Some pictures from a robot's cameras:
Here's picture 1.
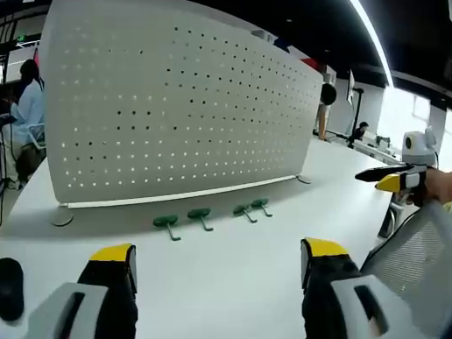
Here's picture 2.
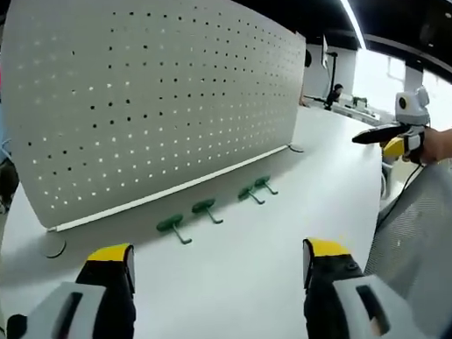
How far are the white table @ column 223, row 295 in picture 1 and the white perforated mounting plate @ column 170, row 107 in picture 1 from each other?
0.306m
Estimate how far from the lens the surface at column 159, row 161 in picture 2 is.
0.300m
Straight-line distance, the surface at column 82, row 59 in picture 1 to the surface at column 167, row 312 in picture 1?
0.369m
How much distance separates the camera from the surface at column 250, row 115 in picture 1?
0.408m
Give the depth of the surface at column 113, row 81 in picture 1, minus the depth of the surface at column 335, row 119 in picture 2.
-1.077m
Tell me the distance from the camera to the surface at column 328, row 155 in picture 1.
1.100m
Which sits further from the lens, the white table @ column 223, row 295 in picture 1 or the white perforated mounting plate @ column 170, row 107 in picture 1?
the white perforated mounting plate
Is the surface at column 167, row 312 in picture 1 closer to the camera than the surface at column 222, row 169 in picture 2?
yes
